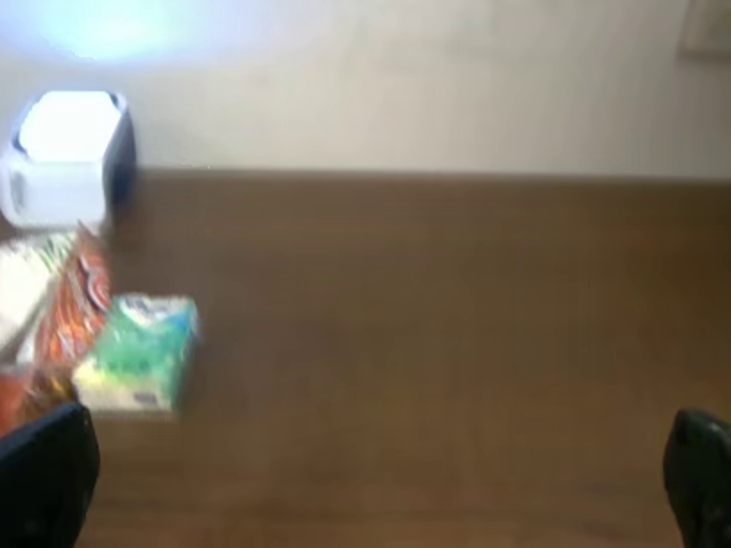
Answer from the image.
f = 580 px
* **fingertip distance (the orange-red snack bag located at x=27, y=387):** 31 cm
